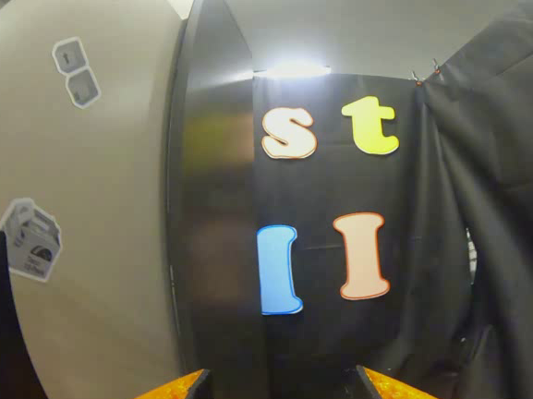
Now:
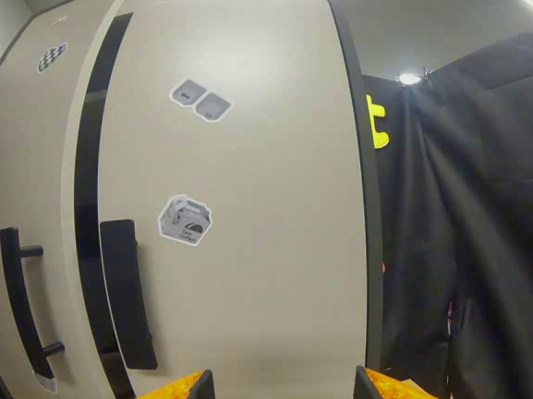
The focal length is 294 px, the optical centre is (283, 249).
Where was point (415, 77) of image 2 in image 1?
[427, 72]
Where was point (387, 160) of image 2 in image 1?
[396, 167]
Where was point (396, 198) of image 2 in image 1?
[407, 208]
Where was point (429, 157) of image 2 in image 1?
[444, 161]
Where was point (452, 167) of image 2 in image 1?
[467, 171]
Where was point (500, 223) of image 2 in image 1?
[516, 235]
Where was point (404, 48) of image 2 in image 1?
[413, 43]
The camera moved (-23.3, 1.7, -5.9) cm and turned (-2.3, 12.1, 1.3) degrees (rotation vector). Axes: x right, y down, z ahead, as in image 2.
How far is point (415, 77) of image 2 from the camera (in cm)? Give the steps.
Match in image 1: (427, 72)
Lens distortion: too large to triangulate
Depth by eye: about 108.2 cm
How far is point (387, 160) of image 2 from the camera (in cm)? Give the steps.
Match in image 1: (396, 167)
Lens distortion: too large to triangulate
Depth by eye: about 111.5 cm
